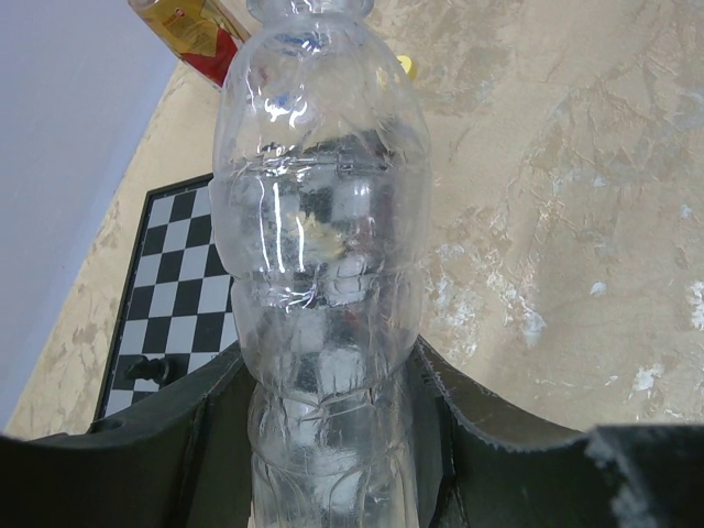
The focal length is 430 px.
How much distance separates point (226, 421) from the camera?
92 millimetres

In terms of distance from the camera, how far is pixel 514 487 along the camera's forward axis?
50 millimetres

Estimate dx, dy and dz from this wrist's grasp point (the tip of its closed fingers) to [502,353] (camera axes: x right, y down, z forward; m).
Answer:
(0.105, 0.034, 0.142)

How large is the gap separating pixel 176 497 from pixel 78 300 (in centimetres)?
58.1

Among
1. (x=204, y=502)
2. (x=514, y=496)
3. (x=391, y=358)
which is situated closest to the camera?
(x=514, y=496)

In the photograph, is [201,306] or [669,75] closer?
[669,75]

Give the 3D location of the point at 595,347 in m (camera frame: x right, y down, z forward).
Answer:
(0.148, 0.050, 0.265)

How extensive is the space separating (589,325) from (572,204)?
0.283 ft

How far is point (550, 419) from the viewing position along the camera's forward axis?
0.264m

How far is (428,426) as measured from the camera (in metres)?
0.090

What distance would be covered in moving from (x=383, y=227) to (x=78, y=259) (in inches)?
24.41

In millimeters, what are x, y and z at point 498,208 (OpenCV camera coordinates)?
(106, -45, 323)

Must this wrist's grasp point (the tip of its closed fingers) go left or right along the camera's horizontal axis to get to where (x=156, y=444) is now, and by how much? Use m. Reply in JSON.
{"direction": "left", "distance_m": 0.021}

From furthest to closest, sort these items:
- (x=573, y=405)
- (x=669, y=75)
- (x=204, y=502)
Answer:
(x=669, y=75), (x=573, y=405), (x=204, y=502)

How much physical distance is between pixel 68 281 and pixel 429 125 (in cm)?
51.5

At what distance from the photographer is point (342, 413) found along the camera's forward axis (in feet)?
0.315

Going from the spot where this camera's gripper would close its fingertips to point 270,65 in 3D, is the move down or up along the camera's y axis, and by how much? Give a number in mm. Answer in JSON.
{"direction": "up", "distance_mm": 68}

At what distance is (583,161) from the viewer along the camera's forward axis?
12.03 inches

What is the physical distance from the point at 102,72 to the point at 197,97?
139 millimetres

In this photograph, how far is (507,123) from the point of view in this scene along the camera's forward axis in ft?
1.124

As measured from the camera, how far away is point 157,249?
0.466m

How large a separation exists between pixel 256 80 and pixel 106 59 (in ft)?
2.063

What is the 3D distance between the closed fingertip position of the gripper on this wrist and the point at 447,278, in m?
0.193

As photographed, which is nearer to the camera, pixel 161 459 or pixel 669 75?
pixel 161 459

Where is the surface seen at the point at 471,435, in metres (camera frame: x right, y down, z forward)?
(0.017, 0.025, 0.064)

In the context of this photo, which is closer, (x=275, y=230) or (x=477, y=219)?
(x=275, y=230)

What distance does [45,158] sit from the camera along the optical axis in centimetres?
54.1
